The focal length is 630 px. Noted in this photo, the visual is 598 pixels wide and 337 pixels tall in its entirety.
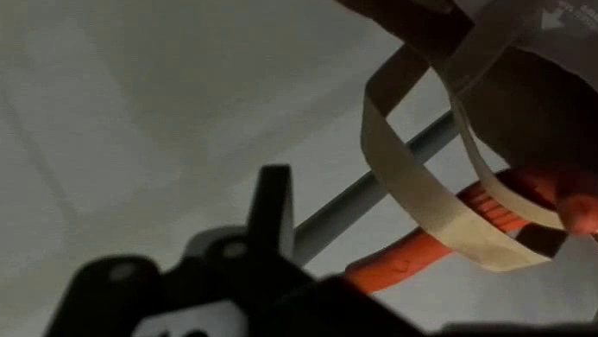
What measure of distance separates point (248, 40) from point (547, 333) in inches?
25.66

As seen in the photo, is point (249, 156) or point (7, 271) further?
point (249, 156)

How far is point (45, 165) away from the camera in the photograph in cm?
55.5

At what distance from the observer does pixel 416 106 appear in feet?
2.940

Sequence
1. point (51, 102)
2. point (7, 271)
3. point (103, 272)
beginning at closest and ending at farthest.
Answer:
point (103, 272) < point (7, 271) < point (51, 102)

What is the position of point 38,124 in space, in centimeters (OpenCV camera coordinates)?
(-22.0, -3.8, 55.7)

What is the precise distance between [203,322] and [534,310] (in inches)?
37.37

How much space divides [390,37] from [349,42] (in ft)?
0.283

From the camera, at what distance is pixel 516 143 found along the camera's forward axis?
20.1 centimetres

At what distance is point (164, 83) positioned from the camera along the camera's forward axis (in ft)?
2.095

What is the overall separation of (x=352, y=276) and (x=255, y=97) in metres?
0.463

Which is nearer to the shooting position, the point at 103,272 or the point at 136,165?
the point at 103,272

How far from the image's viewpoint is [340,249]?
737mm

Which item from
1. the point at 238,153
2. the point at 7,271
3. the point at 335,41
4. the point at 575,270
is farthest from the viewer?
the point at 575,270

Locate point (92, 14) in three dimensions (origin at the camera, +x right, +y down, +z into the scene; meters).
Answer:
(-0.193, -0.146, 0.607)

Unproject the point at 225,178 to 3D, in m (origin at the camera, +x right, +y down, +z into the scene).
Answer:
(-0.074, 0.010, 0.660)

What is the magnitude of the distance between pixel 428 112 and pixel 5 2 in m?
0.565

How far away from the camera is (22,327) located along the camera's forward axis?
0.521 m

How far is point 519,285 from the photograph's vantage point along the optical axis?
3.120 ft

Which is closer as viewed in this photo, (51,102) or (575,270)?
(51,102)

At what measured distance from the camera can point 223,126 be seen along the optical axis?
0.670 meters

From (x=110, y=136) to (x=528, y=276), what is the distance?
2.238 ft

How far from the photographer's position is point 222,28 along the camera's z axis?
697mm
